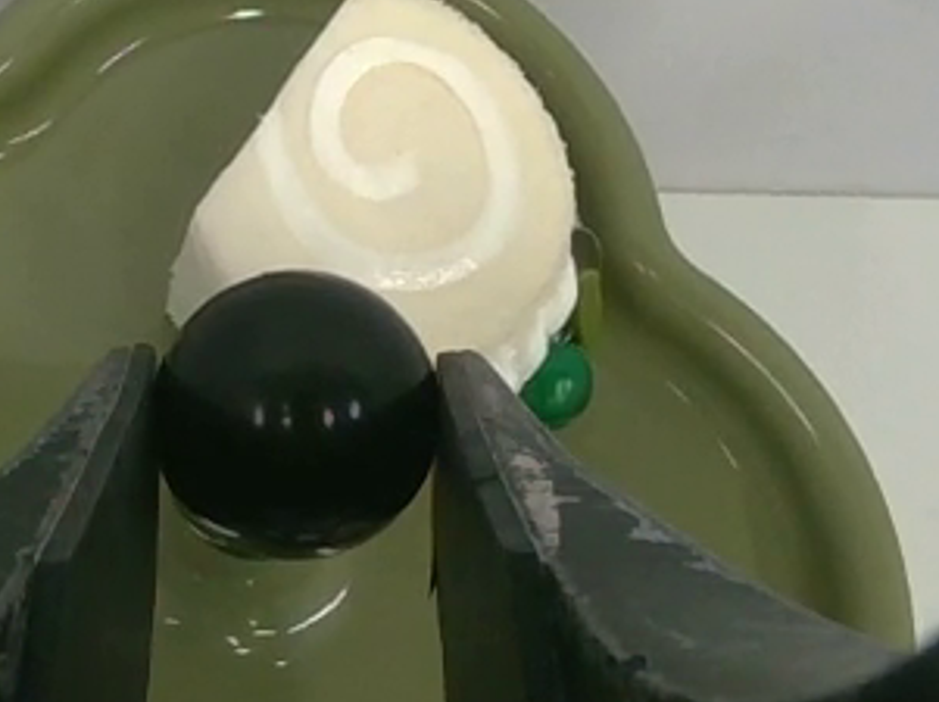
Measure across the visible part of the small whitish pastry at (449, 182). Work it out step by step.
Actual size ≈ 4.7 cm
Edge pixels: (245, 143), (575, 207)
Apparent size = sqrt((575 - 245)^2 + (207 - 143)^2) = 336 px
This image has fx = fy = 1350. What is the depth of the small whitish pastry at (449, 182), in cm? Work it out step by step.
Depth = focal length * actual size / apparent size = 1350 * 4.7 / 336 = 18.9 cm
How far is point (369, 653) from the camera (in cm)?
19.5
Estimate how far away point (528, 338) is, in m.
0.185
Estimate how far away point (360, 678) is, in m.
0.194
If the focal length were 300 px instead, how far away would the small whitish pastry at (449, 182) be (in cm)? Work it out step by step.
Depth = focal length * actual size / apparent size = 300 * 4.7 / 336 = 4.2 cm
